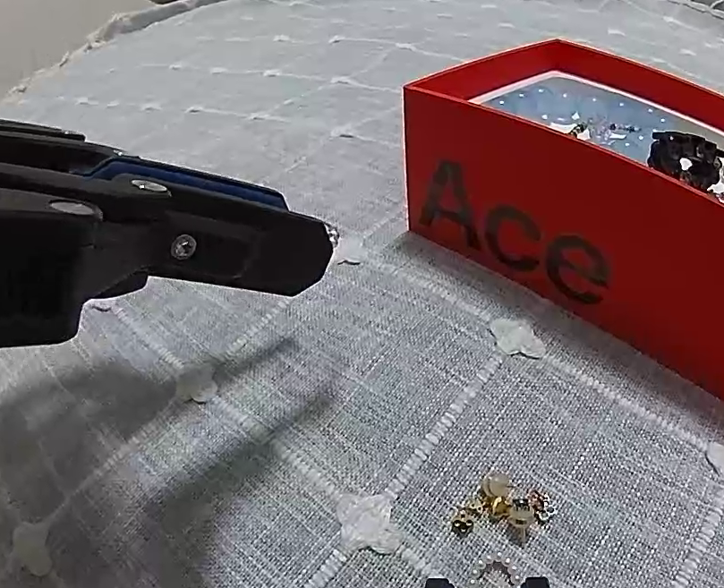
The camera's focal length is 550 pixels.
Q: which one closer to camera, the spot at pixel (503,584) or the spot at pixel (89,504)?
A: The spot at pixel (503,584).
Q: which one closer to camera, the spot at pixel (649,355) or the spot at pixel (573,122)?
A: The spot at pixel (649,355).
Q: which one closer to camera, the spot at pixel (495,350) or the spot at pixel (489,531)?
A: The spot at pixel (489,531).
